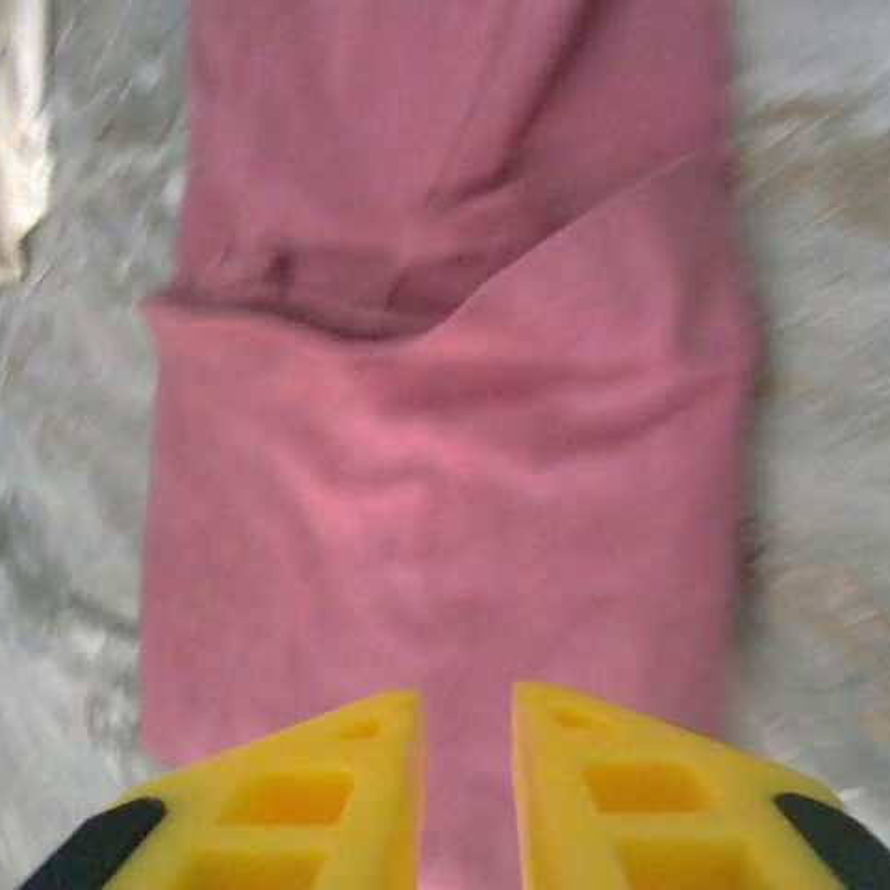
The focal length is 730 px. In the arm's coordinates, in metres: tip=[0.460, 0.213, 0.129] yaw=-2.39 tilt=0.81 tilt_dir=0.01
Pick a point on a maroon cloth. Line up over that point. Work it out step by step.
Maroon cloth: at (451, 323)
Spot straight below the gripper: (737, 607)
Offset right in the picture ~ -0.068 m
Offset up in the picture ~ 0.078 m
Picture right, in the arm's axes = (cos(yaw), sin(yaw)) = (cos(-2.39), sin(-2.39)) = (-0.731, -0.683)
Picture up, in the arm's axes = (-sin(yaw), cos(yaw)) = (0.683, -0.731)
Move = offset right * picture right + offset up * picture up = -0.068 * (-0.731, -0.683) + 0.078 * (0.683, -0.731) = (0.103, -0.011) m
Target = tip + move = (0.460, 0.213) + (0.103, -0.011) = (0.563, 0.202) m
Distance to move = sqrt(0.103**2 + (-0.011)**2) = 0.104 m
Lined up before the move (within 0.02 m)? 0.104 >= 0.02, so no
